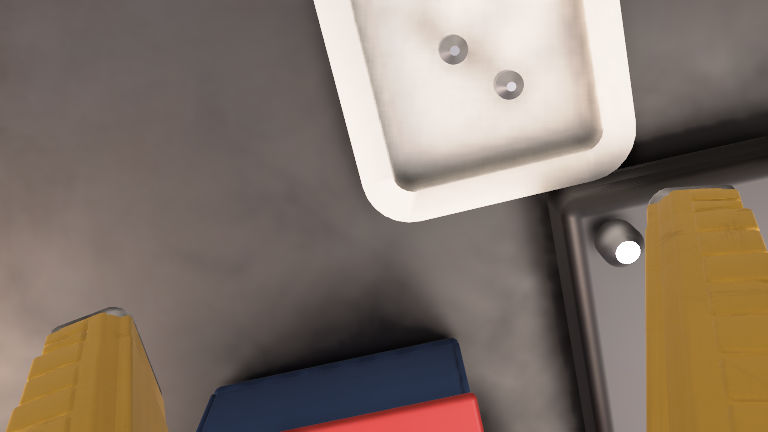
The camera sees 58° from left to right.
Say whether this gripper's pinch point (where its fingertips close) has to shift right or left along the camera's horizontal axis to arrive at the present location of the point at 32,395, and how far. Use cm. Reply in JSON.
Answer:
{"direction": "left", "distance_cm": 6.7}

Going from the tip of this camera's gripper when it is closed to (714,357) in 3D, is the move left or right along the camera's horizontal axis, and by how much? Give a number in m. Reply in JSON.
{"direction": "right", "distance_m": 0.042}

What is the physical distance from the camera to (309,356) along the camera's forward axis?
359 mm

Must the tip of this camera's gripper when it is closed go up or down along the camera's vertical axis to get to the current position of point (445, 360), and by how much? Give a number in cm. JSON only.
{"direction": "down", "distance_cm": 4.9}

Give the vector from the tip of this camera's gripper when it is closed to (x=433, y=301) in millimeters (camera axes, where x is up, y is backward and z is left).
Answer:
(-23, -182, -23)

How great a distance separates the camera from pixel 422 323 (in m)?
0.354

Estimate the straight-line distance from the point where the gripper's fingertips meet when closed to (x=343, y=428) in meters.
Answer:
0.150

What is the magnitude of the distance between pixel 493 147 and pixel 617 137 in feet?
0.180

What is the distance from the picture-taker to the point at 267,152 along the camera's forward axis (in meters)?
0.326

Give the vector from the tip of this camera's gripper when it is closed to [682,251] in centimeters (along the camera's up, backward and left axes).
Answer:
(1.4, 4.3, -5.2)

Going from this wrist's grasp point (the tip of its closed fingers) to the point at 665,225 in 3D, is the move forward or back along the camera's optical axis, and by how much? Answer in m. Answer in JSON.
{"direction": "back", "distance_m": 0.028}

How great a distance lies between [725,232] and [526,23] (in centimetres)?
20.0

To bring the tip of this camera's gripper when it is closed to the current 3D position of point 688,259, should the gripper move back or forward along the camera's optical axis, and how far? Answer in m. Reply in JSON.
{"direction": "back", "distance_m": 0.046}

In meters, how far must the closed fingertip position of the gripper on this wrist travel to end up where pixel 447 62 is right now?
0.151

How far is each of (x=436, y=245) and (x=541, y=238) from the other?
0.052 meters

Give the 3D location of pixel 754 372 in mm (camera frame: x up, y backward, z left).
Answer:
(-20, -88, -47)

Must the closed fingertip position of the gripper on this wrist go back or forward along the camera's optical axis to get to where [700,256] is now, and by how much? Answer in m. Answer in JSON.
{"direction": "back", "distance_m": 0.046}

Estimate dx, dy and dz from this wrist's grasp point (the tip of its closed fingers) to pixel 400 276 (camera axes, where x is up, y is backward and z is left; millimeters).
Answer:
(-10, -178, -6)

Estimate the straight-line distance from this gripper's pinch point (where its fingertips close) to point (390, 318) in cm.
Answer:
18.7

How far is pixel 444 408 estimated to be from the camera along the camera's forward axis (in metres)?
0.296
